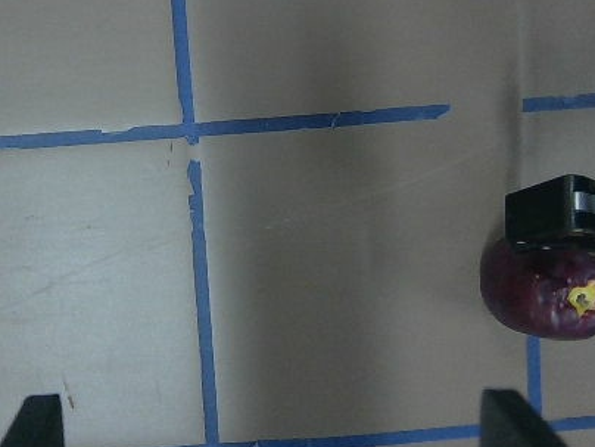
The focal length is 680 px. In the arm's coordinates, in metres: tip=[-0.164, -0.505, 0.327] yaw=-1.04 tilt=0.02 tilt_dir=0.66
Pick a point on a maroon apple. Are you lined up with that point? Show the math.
Maroon apple: at (555, 294)
Spot straight below the gripper: (233, 199)
Gap right in the picture ≈ 0.200 m
Gap up in the picture ≈ -0.052 m
Picture right, in the arm's axes = (cos(yaw), sin(yaw)) = (cos(-1.04), sin(-1.04)) = (0.506, -0.862)
Picture up, in the arm's axes = (-sin(yaw), cos(yaw)) = (0.862, 0.506)
Move = gap right · picture right + gap up · picture up = 0.200 · (0.506, -0.862) + (-0.052) · (0.862, 0.506) = (0.056, -0.199) m
Goal = tip + move = (-0.164, -0.505) + (0.056, -0.199) = (-0.108, -0.704) m
Length of the move = √(0.056² + (-0.199)²) = 0.207 m
Lined up (within 0.02 m)? 0.207 ≥ 0.02, so no
